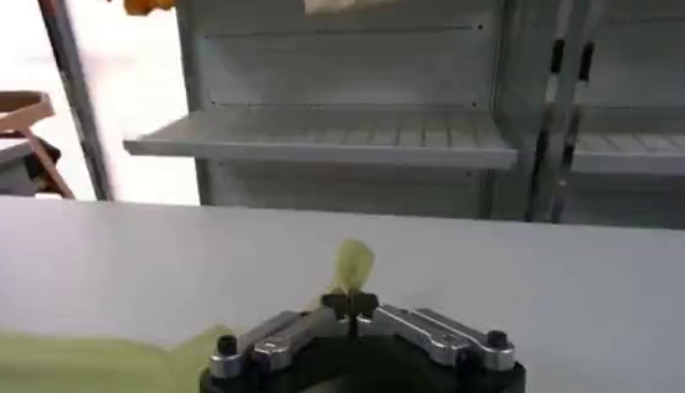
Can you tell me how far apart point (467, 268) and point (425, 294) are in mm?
53

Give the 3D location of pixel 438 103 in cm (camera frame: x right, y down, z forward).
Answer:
(27.1, -26.1, 117.2)

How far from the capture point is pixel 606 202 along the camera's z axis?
1.148 metres

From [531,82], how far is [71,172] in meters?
1.947

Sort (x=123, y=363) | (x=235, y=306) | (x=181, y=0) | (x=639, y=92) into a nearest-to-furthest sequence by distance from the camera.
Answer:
(x=123, y=363)
(x=235, y=306)
(x=639, y=92)
(x=181, y=0)

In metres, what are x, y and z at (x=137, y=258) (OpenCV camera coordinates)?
(-0.185, 0.056, 0.364)

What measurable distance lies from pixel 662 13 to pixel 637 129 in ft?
1.024

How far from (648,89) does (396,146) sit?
0.699 m

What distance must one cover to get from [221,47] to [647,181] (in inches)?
49.54

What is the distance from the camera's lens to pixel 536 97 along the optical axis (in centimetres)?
72.0

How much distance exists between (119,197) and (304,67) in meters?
1.165

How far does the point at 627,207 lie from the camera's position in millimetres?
1140

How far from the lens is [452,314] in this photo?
283 mm

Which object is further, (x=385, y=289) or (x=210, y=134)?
(x=210, y=134)

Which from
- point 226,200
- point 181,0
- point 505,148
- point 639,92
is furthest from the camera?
point 226,200

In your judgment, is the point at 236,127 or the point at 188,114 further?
the point at 188,114

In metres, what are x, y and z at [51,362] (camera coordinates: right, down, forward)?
(-0.183, 0.104, 0.249)

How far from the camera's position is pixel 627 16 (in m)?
1.001

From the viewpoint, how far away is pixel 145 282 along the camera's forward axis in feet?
1.083

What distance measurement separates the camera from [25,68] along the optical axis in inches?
69.02

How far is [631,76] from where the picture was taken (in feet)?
3.428

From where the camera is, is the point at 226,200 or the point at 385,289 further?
the point at 226,200

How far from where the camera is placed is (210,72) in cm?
127.1
